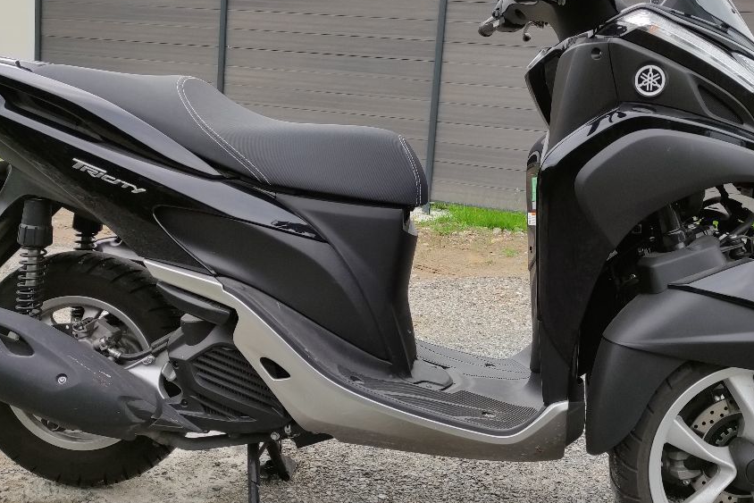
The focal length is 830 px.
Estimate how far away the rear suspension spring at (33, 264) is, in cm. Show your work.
Edge pixels: (41, 200), (23, 314)
Physical size ≈ 22.6 cm
Apparent size = sqrt((41 - 23)^2 + (314 - 200)^2) = 115 px
Distance = focal length * physical size / apparent size = 830 * 22.6 / 115 = 163.1 cm
